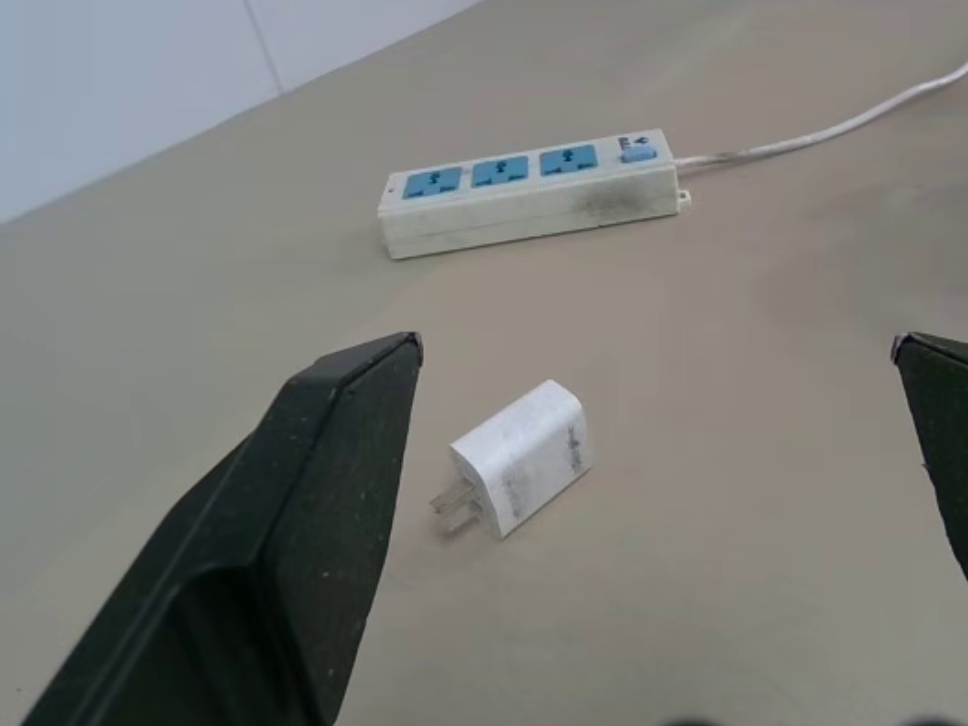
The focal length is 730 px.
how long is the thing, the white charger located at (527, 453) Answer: 2.4 inches
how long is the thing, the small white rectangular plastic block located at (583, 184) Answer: 6.4 inches
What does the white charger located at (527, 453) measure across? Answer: 1.4 inches
